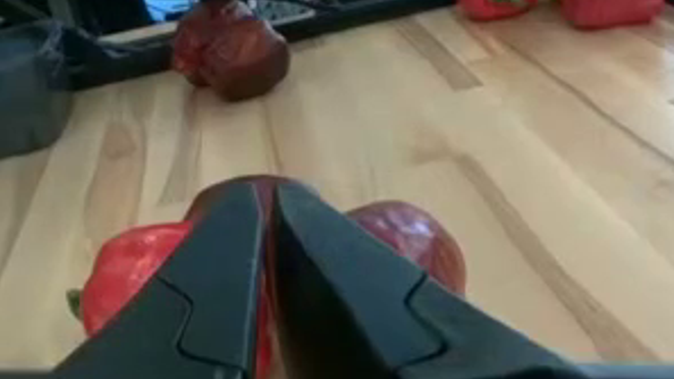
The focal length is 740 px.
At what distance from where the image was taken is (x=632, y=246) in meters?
0.394

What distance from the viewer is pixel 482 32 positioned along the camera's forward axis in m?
0.686

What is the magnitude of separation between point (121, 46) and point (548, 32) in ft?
1.379

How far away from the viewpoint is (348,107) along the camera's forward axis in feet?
1.932

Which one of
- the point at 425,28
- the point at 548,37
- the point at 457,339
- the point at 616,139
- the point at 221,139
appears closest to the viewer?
the point at 457,339

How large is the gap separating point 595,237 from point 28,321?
306 millimetres

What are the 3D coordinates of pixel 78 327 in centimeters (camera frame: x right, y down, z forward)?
(-14.1, 7.6, 39.5)

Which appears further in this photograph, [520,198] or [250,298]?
[520,198]

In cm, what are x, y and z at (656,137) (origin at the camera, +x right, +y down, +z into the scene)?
(18.9, -3.3, 48.0)

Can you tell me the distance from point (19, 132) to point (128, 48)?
20.2cm

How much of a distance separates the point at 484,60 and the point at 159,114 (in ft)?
0.917

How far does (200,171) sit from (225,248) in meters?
0.461

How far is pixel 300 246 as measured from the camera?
0.086m

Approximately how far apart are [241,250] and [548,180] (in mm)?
395

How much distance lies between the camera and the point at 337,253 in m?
0.083

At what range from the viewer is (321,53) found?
0.711m

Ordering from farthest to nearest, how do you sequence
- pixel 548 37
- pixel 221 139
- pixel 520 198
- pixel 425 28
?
pixel 425 28, pixel 548 37, pixel 221 139, pixel 520 198

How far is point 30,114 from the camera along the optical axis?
59.3 centimetres

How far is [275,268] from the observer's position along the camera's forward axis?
0.321ft

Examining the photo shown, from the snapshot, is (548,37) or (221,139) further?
(548,37)

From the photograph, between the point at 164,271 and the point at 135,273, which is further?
the point at 135,273

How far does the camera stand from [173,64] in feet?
2.243

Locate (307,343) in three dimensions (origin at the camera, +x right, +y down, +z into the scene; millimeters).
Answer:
(-4, 17, 86)
